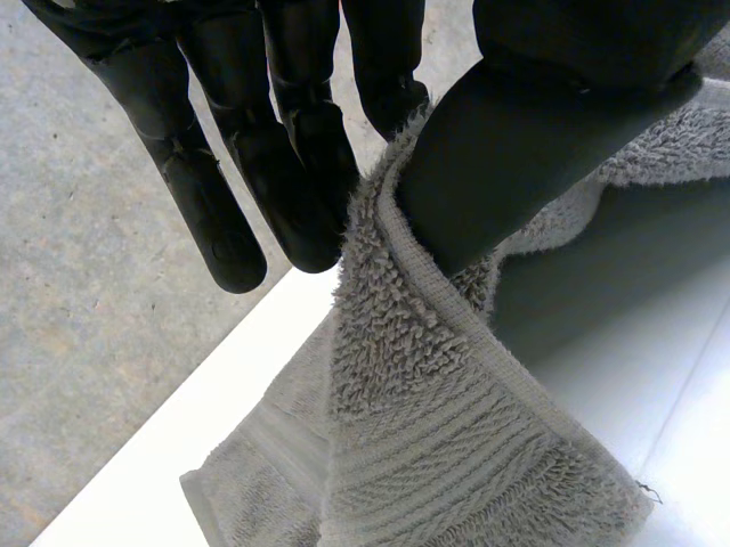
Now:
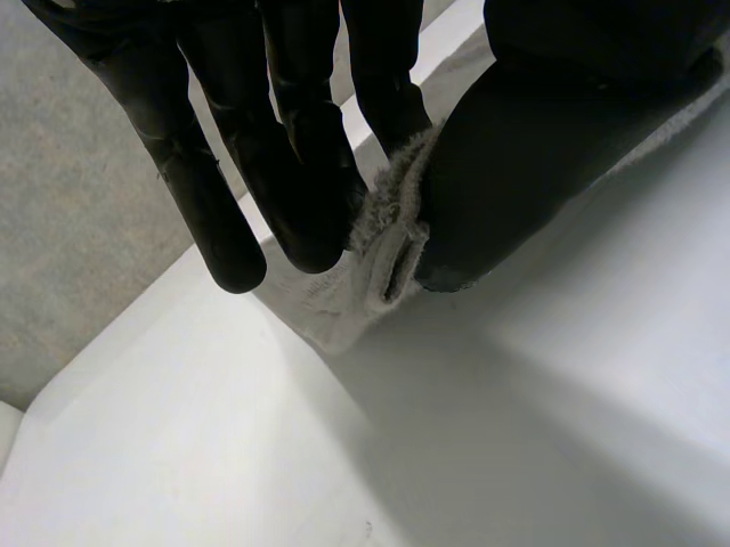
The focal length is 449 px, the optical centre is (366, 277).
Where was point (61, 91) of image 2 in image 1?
[52, 230]
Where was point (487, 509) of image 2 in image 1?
out of view
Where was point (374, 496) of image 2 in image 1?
out of view
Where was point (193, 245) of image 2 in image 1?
[190, 375]
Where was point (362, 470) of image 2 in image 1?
out of view
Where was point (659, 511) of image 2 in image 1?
out of view
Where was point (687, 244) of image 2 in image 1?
out of view
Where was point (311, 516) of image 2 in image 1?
out of view
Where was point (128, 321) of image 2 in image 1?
[119, 473]
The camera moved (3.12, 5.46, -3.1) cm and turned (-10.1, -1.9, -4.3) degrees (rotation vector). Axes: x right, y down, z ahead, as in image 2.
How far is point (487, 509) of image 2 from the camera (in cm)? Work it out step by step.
Same point in image 1: out of view, so can't triangulate
Depth by eye ≈ 15.1 cm
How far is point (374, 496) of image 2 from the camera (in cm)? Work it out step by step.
Same point in image 1: out of view, so can't triangulate
Depth by eye ≈ 18.0 cm
